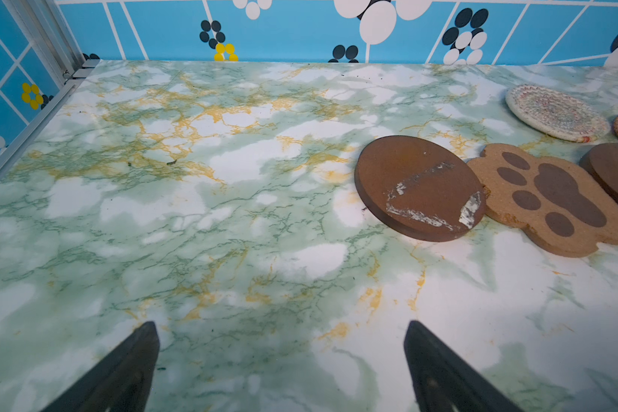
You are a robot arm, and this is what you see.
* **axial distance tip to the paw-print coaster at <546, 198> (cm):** 13.6
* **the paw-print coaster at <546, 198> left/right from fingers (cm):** 24.1 to the right
